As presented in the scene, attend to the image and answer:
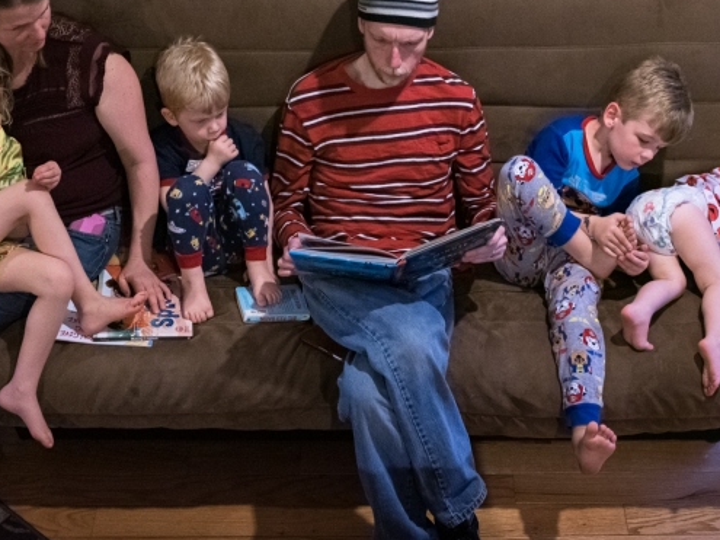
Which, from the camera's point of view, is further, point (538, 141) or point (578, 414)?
point (538, 141)

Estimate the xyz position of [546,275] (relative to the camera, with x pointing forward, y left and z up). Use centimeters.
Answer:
(185, -42, -1)

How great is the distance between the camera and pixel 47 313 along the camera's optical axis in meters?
1.63

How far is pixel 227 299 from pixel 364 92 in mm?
545

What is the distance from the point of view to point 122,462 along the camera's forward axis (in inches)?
77.0

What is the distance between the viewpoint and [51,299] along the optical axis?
1.63m

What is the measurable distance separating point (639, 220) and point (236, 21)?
99 cm

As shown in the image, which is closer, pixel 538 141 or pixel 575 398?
pixel 575 398

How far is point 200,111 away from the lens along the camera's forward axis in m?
1.74

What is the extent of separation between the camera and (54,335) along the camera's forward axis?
1654 mm

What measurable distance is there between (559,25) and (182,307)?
3.40 ft

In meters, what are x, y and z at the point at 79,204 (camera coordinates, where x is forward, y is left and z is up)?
(1.83, 0.63, 0.15)

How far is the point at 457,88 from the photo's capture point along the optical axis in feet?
5.87

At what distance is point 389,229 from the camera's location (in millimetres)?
1832

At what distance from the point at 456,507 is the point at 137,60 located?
1.20 meters

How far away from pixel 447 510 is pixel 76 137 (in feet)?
3.63

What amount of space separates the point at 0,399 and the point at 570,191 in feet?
4.26

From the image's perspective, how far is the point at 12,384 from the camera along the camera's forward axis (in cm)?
161

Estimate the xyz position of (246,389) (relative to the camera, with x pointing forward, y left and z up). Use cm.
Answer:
(165, 23, -24)

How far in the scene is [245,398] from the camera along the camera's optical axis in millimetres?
1655
